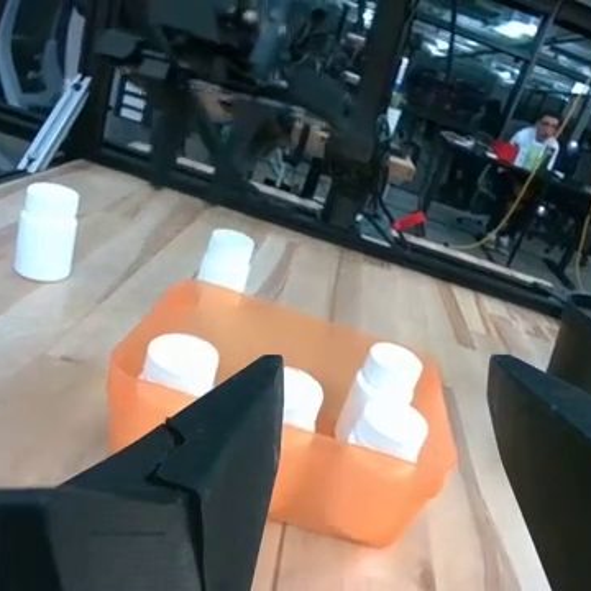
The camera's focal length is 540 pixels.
Prompt: Reply with right or left: which side of the bottle at (46, 237) is the orange basket at (353, 493) on in the image? Return JSON.
Response: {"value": "right"}

Prompt: Which way does the bottle at (46, 237) need to move relative to the camera to reach the orange basket at (353, 493), farther or closer? Return JSON.
Response: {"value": "closer"}

Prompt: The orange basket at (353, 493) doesn't move. Which direction in the frame, up or down, does the bottle at (46, 237) have to travel to reach it? Return JSON.
Response: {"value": "down"}

